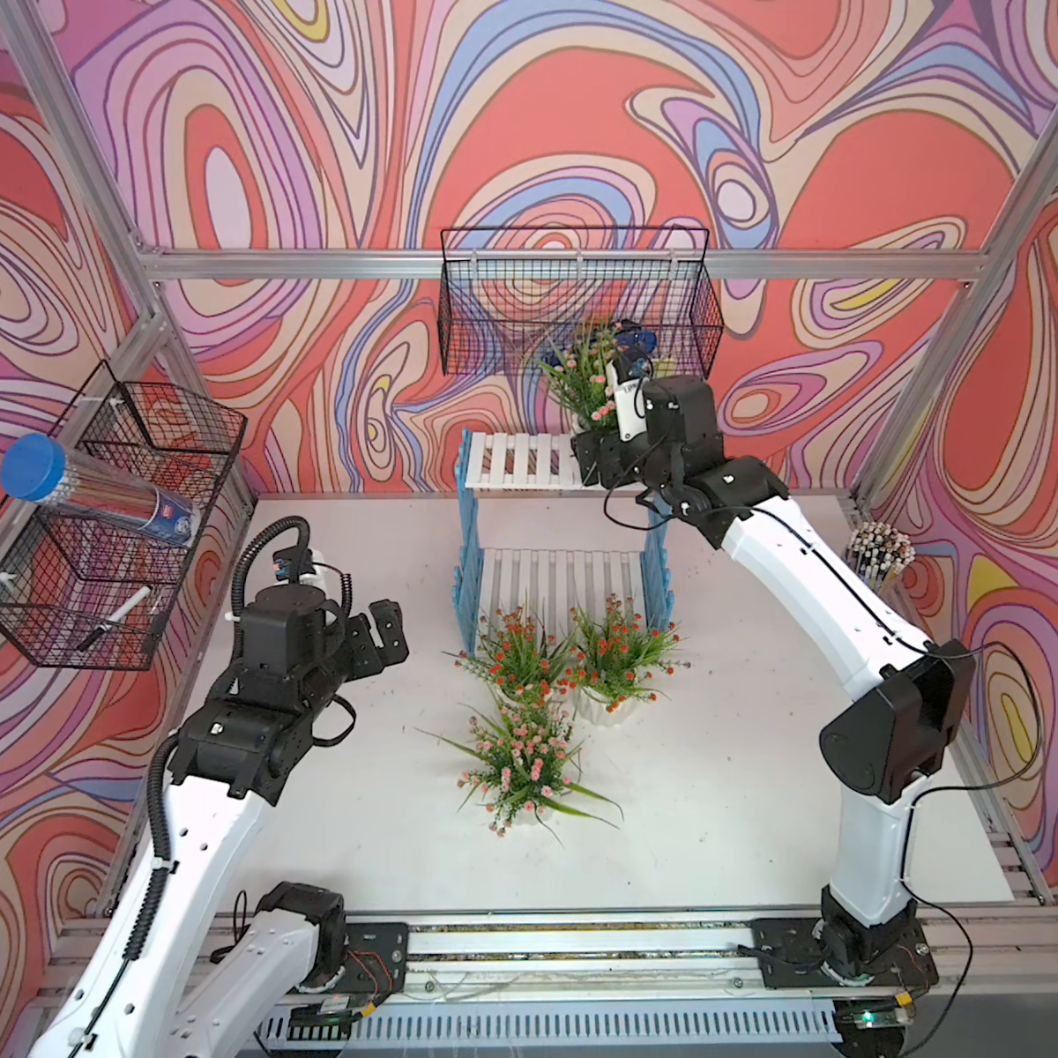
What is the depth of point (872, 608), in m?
0.519
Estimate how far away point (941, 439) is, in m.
1.048
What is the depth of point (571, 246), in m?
0.924
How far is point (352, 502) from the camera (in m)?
1.259
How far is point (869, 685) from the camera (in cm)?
50.0
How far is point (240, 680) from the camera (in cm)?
52.5
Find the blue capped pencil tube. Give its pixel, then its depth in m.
(85, 487), 0.663 m
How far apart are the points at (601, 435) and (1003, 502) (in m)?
0.610
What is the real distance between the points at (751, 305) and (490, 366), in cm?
41.6
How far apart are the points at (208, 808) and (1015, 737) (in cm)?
100.3
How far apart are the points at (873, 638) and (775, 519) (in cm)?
12.3
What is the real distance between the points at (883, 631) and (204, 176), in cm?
94.9
